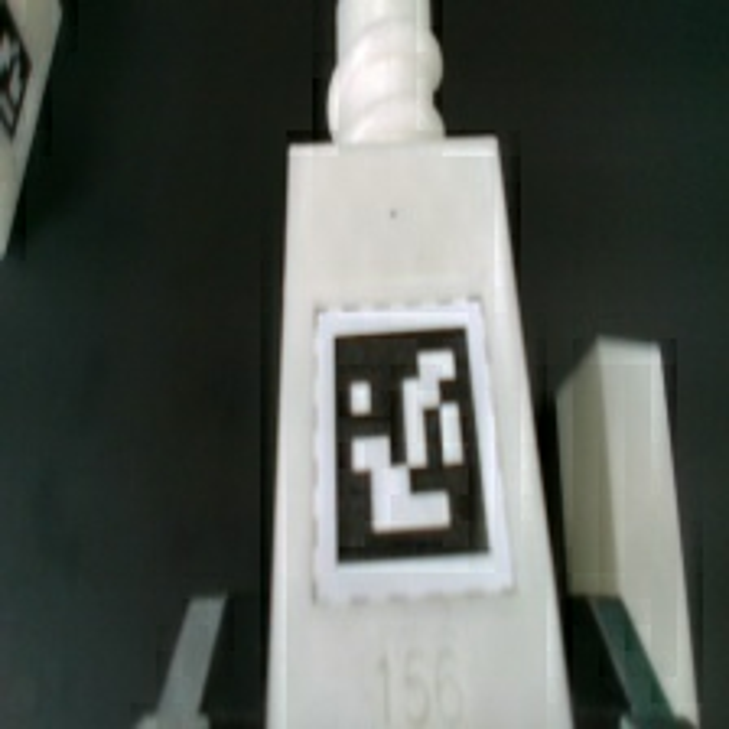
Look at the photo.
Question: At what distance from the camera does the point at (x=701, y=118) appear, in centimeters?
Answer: The distance between the lens and the point at (x=701, y=118) is 22.2 cm.

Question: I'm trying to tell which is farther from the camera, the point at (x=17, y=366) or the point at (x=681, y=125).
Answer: Between the point at (x=681, y=125) and the point at (x=17, y=366), the one that lies farther from the camera is the point at (x=681, y=125).

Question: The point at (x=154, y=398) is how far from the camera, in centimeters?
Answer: The point at (x=154, y=398) appears at a camera distance of 16.7 cm.

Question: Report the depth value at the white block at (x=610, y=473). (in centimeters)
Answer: Measured from the camera, the white block at (x=610, y=473) is 14.9 cm away.

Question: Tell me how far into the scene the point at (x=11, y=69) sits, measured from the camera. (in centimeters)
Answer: The z-distance from the camera to the point at (x=11, y=69) is 17.0 cm.

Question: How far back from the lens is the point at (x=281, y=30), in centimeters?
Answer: From the lens, the point at (x=281, y=30) is about 20.5 cm away.

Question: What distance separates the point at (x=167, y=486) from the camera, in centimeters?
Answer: The depth of the point at (x=167, y=486) is 16.2 cm.

